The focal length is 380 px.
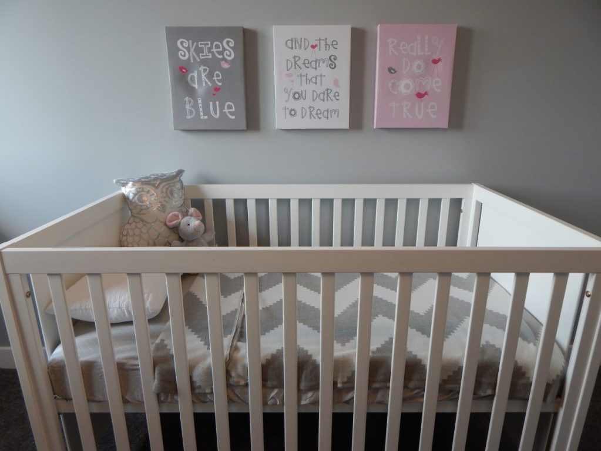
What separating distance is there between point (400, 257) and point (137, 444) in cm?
113

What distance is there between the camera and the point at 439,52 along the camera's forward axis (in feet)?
4.99

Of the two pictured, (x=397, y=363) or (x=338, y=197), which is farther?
(x=338, y=197)

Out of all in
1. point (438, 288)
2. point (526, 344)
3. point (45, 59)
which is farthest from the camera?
point (45, 59)

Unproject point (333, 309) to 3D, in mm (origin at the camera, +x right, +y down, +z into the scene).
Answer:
(75, 188, 861)

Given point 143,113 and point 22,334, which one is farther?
point 143,113

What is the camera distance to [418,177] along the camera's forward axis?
1.69 m

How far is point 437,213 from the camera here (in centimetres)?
172

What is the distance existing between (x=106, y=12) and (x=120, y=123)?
426 millimetres

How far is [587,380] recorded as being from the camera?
94cm

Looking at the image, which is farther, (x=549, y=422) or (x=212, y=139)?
(x=212, y=139)

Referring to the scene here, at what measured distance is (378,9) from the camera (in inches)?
59.3

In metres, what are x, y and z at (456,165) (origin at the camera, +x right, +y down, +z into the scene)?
(0.68, -0.26, 1.67)

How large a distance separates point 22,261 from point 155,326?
397 mm

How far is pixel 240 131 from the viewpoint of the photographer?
164 cm

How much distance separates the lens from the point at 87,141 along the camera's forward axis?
1646 mm

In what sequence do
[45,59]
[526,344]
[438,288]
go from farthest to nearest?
[45,59], [526,344], [438,288]

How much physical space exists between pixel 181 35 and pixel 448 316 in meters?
1.42

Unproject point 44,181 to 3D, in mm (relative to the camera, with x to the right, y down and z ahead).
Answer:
(-1118, -193, 1682)

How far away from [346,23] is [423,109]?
460mm

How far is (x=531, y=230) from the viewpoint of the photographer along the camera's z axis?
1.22 metres

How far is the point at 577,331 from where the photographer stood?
3.05ft

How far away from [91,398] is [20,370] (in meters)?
0.19
